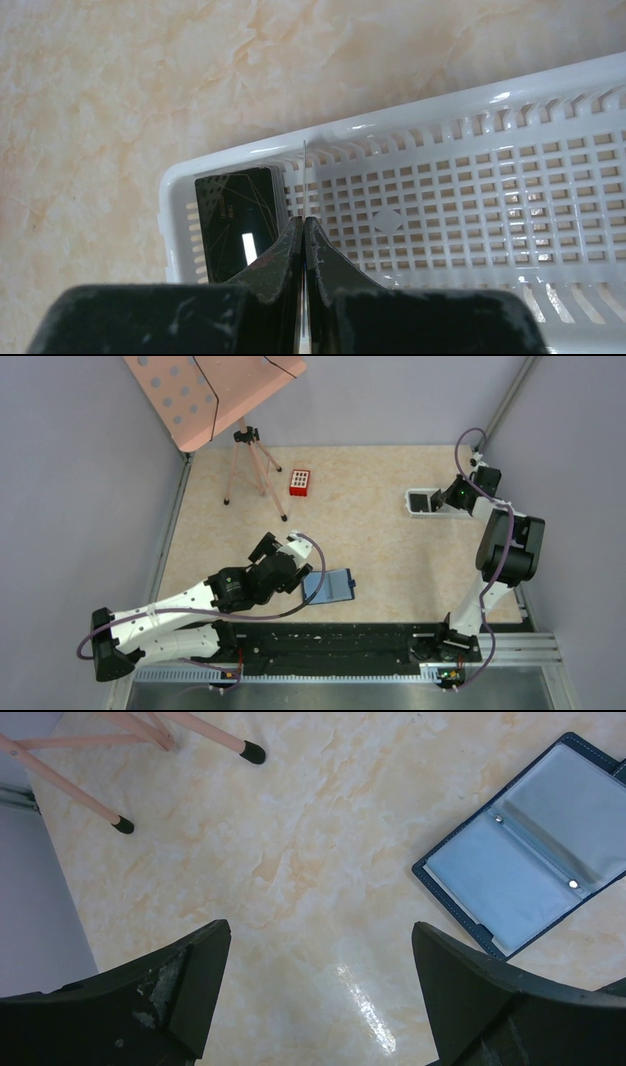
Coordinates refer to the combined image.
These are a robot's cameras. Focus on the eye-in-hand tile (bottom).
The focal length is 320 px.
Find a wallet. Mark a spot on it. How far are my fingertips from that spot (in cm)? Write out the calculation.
Where the fingertips would meet: pixel (318, 930), depth ≈ 14.9 cm
Wallet: pixel (528, 853), depth ≈ 24.0 cm
Ahead = object depth − fingertip depth = 24.0 − 14.9 = 9.1 cm
Right of the fingertips ≈ 16.0 cm
Down from the fingertips ≈ -4.7 cm
Total distance = √(ahead² + right² + down²) = √(9.1² + 16.0² + (-4.7)²) = 19.0 cm
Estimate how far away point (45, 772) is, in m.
0.328
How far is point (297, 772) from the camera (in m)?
0.341
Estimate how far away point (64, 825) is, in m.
0.518
